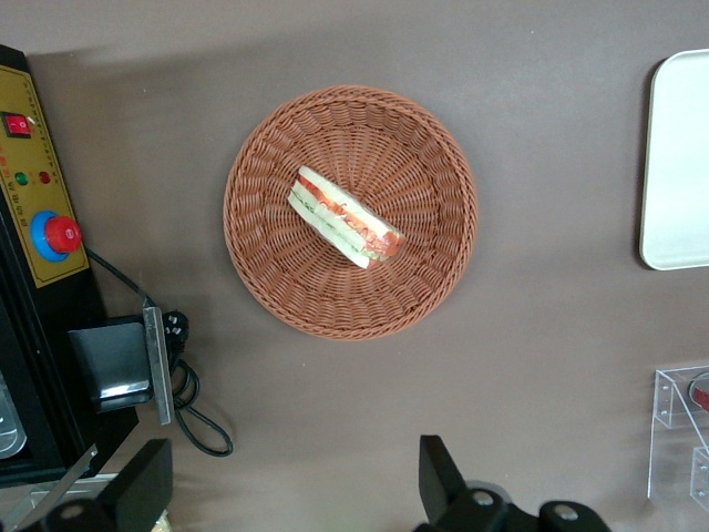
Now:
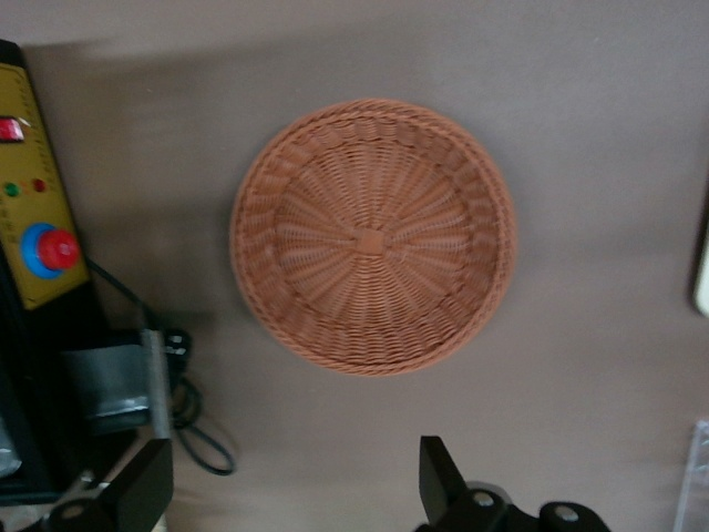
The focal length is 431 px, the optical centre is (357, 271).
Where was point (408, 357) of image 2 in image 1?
[390, 320]
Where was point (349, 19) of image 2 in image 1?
[320, 21]
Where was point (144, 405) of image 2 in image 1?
[146, 385]
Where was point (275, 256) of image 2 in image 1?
[264, 235]
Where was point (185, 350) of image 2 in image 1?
[182, 330]
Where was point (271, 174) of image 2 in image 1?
[258, 158]
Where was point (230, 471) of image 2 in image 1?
[228, 452]
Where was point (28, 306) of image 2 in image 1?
[37, 285]
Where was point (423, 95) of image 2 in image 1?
[389, 85]
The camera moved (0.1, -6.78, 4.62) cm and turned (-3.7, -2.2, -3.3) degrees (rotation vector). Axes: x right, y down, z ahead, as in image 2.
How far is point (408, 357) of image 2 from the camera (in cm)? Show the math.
In image 1: (390, 320)
Lens distortion: small
Without the rotation = (390, 320) rotated by (3.7, 2.2, 3.3) degrees = (404, 294)
Disparity in y = 294 - 357 = -63 px
Pixels from centre = 294 - 271 = 23 px
Depth = (focal length * move down - pixels from centre * move ahead) / disparity = (431 * (-6.78) - 23 * 4.62) / (-63) = (-2922.18 - 106.26) / (-63) = -3028.44 / (-63) = 48.1 cm
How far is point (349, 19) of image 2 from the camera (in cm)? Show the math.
In image 1: (320, 21)
Lens distortion: small
Without the rotation = (320, 21) rotated by (3.7, 2.2, 3.3) degrees = (351, -18)
Disparity in y = -18 - 19 = -37 px
Pixels from centre = -18 - 271 = -289 px
Depth = (focal length * move down - pixels from centre * move ahead) / disparity = (431 * (-6.78) - (-289) * 4.62) / (-37) = (-2922.18 - (-1335.18)) / (-37) = -1587 / (-37) = 42.9 cm
